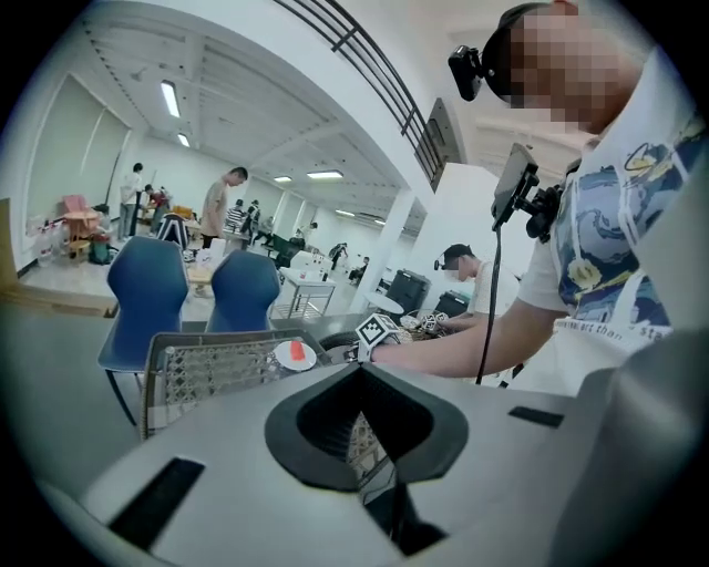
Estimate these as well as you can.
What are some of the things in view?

In view are chairs, a mesh-sided basket, a plate with a red item on it, a white cart, and several people, some wearing head-mounted cameras.

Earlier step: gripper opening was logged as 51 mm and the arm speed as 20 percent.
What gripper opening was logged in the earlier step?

The gripper opening was logged as 51 mm.

i need the depth for pixel (373, 163)
Report lengths in cm. Number only.

257

Estimate the distance that separates the point @ (296, 351) and pixel (327, 218). Report lengths in cm. Number only.

602

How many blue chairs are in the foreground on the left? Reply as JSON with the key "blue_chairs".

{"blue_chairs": 2}

Going by depth from the camera, is pixel (480, 183) the nearer one relative to the point @ (296, 351)? Answer yes or no.

No

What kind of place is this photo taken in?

It is a large, bright indoor room with white walls, ceiling lights and a railed upper level, where people are working.

